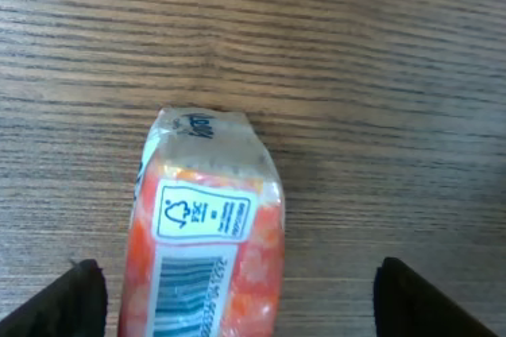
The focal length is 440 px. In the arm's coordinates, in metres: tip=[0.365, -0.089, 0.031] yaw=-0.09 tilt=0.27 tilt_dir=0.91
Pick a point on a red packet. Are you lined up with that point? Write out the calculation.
Red packet: pixel (204, 270)
Where the gripper would land: (237, 282)
Offset right in the image ≈ -0.008 m
Offset up in the image ≈ 0.005 m
Image right, in the arm's axes = (cos(yaw), sin(yaw)) = (cos(-0.09), sin(-0.09)) = (0.996, -0.090)
Image up, in the arm's axes = (-sin(yaw), cos(yaw)) = (0.090, 0.996)
Move = offset right × image right + offset up × image up = -0.008 × (0.996, -0.090) + 0.005 × (0.090, 0.996) = (-0.008, 0.006) m
New position = tip + move = (0.365, -0.089) + (-0.008, 0.006) = (0.357, -0.083) m
Length of the move = √((-0.008)² + 0.006²) = 0.010 m
Lined up (within 0.02 m)? 0.010 < 0.02, so yes
